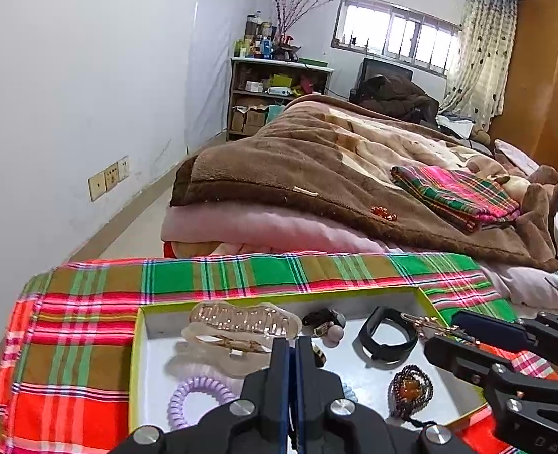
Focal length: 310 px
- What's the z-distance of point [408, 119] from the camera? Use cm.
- 204.8 centimeters
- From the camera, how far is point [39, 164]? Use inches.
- 27.4 inches
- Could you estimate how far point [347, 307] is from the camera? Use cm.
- 28.8 centimeters
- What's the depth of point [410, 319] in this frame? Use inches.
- 11.2 inches
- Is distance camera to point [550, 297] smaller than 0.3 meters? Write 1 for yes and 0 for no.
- 0
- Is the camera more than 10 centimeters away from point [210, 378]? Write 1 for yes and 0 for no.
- 1
